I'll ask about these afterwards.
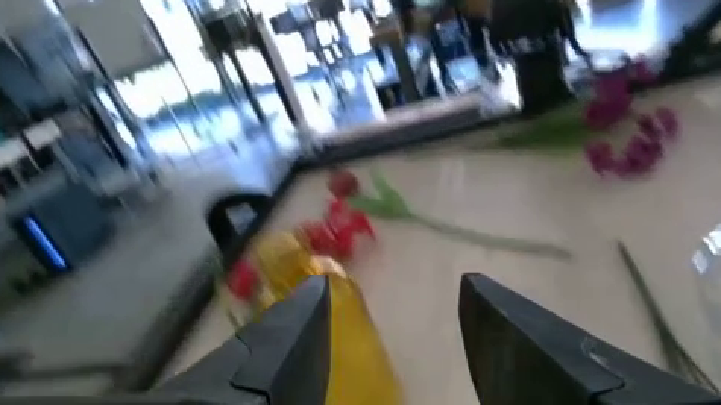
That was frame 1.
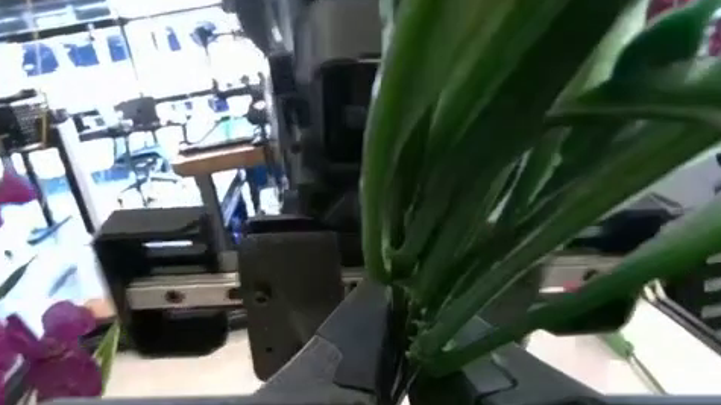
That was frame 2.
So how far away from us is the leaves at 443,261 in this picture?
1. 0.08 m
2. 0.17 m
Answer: 1
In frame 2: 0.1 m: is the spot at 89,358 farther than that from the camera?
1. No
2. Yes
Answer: 2
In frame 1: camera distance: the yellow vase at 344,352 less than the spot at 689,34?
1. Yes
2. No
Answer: 1
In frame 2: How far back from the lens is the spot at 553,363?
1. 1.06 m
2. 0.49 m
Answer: 2
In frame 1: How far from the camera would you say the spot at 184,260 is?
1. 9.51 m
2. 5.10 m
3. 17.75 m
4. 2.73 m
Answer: 4
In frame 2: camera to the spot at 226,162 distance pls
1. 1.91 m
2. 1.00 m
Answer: 1
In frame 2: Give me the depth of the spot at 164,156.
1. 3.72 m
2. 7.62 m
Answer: 1
